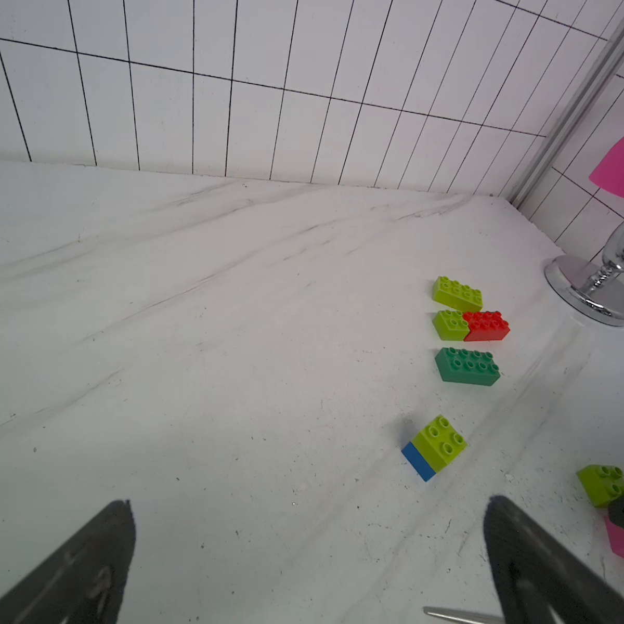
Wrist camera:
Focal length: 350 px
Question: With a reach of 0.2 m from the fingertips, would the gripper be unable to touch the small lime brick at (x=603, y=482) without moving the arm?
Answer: Yes

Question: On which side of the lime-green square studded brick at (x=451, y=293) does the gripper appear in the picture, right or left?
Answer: Left

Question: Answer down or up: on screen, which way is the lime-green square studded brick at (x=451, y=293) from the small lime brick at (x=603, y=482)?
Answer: Up

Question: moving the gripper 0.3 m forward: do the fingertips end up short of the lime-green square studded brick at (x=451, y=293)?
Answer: Yes

